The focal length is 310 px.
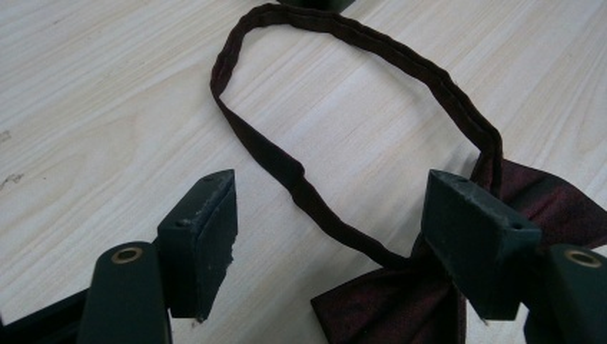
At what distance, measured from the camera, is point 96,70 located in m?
0.172

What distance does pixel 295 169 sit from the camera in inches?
5.74

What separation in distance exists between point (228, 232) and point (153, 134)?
95 mm

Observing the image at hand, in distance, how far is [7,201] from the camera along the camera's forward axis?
142mm

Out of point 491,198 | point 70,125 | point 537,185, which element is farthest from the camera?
point 70,125

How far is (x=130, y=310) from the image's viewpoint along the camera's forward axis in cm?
5.0

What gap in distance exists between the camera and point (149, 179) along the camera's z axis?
147mm

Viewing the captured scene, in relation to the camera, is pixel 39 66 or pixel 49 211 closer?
pixel 49 211

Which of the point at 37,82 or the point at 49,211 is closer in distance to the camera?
the point at 49,211

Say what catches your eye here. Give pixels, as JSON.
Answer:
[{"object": "dark maroon bow tie", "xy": [401, 304]}]

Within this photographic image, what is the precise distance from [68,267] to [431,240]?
0.477ft

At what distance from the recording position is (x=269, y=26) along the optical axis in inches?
7.44

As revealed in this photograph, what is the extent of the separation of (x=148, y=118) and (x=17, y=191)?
0.217ft

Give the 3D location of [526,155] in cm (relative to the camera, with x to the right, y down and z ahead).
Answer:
(11.5, -0.9, 15.9)

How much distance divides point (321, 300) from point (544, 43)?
20.5cm

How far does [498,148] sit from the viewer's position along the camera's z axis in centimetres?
13.4

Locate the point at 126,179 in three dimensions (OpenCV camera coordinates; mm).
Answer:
(-84, 4, 147)

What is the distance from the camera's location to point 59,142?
154mm
